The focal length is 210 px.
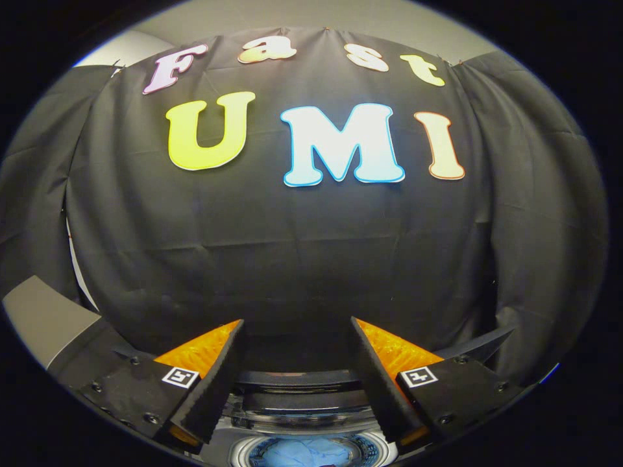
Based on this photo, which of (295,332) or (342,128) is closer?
(342,128)

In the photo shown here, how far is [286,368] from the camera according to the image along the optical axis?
691 mm

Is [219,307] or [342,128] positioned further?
[219,307]

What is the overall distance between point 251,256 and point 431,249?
57.5cm

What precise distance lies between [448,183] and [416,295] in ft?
1.47

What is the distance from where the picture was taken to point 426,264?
0.62 metres

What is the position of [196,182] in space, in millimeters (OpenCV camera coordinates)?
(-354, -187, 579)

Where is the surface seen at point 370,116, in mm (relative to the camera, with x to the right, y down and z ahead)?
(189, -421, 552)

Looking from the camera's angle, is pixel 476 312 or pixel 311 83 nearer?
pixel 311 83

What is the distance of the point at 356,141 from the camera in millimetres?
565

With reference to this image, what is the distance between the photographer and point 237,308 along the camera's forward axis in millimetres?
642

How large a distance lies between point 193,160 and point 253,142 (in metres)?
0.20

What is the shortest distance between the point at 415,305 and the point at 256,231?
0.61m

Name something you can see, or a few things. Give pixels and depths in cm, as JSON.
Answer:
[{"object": "booth wall", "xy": [296, 259], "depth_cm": 62.1}]

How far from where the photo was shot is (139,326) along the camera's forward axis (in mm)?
567

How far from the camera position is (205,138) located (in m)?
0.56

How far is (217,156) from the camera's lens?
0.57 m

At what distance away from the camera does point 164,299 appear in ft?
1.96
